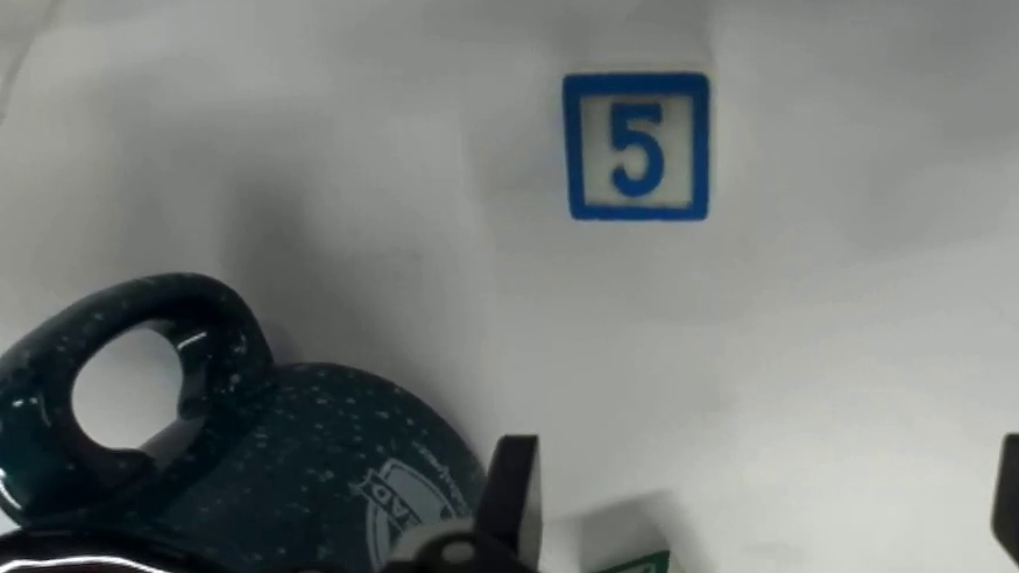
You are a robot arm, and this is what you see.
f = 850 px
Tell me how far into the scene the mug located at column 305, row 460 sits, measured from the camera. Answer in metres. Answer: 0.196 m.
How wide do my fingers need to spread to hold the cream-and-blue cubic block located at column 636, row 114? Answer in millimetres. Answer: 29 mm.
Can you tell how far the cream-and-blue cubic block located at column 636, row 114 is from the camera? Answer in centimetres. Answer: 17.0 cm.
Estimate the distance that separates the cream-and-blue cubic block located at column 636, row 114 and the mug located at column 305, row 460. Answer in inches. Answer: 4.2 in.
